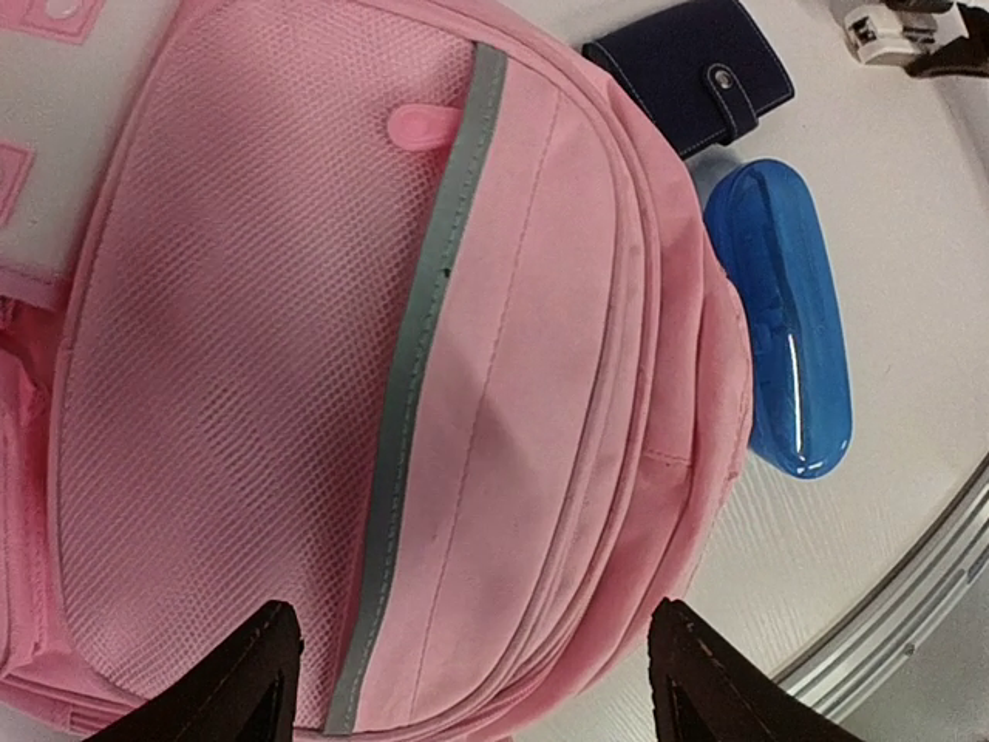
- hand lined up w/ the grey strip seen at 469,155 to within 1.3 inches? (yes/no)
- no
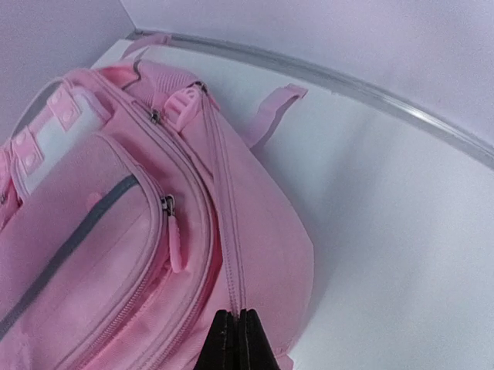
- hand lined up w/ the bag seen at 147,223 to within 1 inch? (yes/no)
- no
